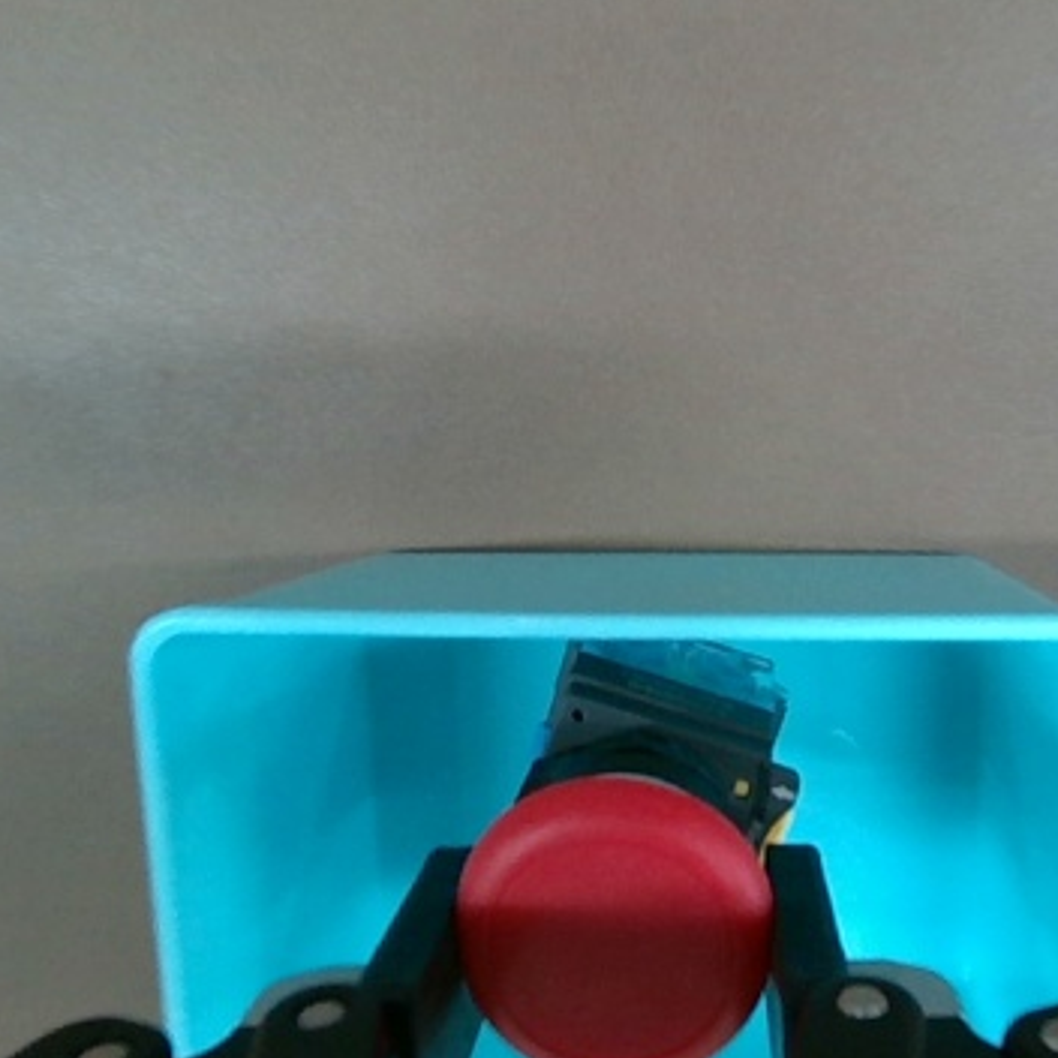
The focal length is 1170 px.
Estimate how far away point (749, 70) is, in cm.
21.6
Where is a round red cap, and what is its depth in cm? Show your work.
Location: (617, 909)
Endpoints: (458, 930), (770, 930)
Size in pixels = 770 - 458 = 312 px
Physical size ~ 3.7 cm
Distance = focal length * physical size / size in pixels = 1170 * 3.7 / 312 = 13.9 cm
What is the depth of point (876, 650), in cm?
23.0
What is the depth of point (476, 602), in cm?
17.3
